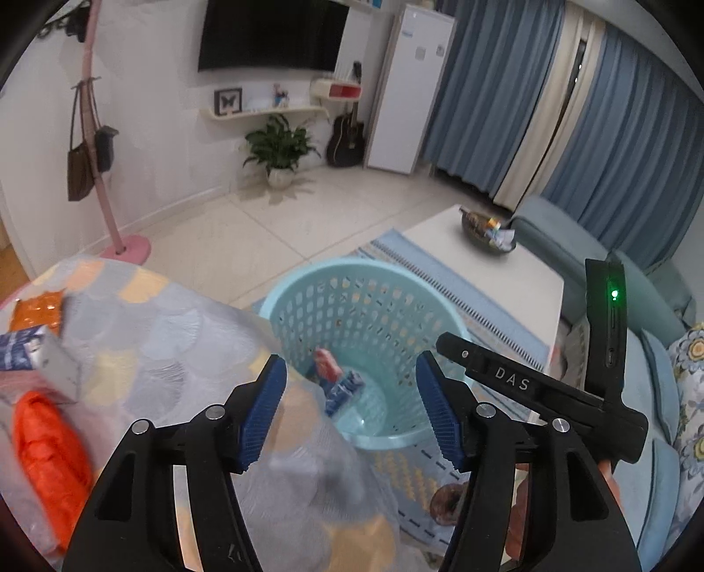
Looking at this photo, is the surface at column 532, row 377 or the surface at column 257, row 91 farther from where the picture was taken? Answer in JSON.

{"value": "surface at column 257, row 91"}

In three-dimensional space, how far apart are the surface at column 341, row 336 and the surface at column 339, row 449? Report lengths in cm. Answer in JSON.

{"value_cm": 34}

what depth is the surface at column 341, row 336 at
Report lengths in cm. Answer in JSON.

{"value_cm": 49}

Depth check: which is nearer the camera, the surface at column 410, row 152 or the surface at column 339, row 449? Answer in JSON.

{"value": "surface at column 339, row 449"}

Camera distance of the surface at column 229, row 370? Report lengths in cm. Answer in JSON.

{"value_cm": 16}

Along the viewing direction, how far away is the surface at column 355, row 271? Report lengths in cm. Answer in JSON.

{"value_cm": 40}

